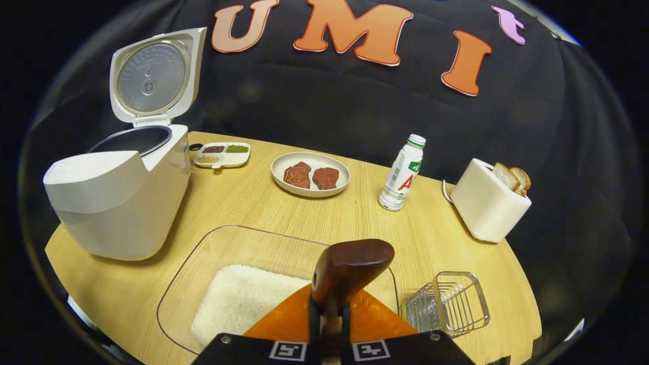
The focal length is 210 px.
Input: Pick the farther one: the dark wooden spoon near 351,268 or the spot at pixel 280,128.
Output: That would be the spot at pixel 280,128.
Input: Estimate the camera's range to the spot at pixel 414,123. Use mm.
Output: It's roughly 641 mm from the lens.
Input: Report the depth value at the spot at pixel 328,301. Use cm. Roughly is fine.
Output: Depth: 9 cm.
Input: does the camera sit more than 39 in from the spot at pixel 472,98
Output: No.
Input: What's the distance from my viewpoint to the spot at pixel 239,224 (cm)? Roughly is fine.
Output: Roughly 35 cm.
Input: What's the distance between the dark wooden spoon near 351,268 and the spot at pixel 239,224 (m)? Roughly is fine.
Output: approx 0.33 m
